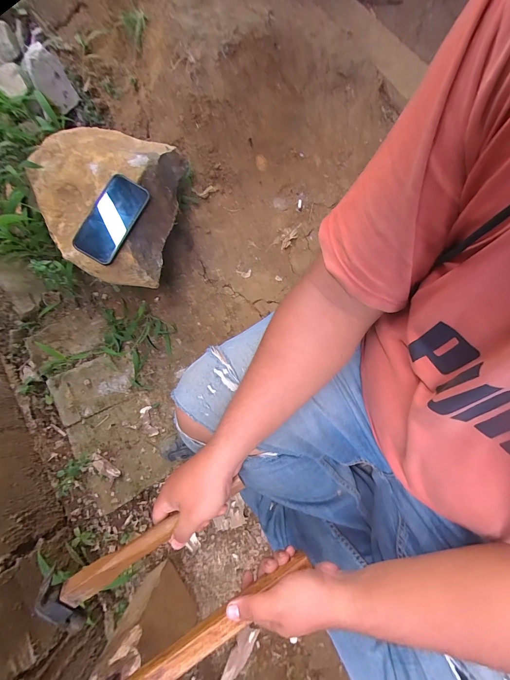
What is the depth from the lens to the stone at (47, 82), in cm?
71.3
